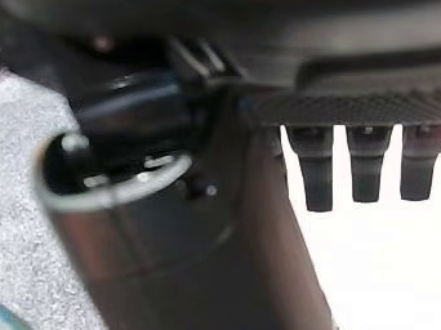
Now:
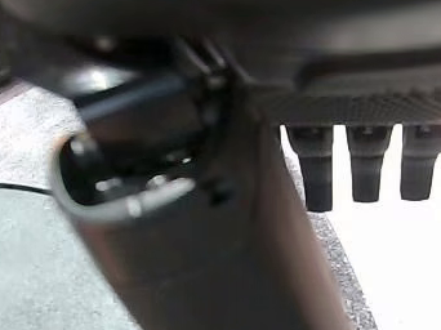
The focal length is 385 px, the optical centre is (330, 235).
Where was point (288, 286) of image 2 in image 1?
on the gripper
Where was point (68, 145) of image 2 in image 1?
on the gripper
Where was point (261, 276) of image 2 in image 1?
on the gripper
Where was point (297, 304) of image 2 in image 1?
on the gripper
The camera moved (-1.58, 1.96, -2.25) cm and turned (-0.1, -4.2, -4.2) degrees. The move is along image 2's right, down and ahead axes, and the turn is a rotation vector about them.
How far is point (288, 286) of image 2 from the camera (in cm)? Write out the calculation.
Same point in image 1: it moves with the camera, so can't triangulate
Estimated depth ~ 6.7 cm
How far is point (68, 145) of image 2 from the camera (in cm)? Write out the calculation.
Same point in image 1: it moves with the camera, so can't triangulate
Estimated depth ~ 6.0 cm
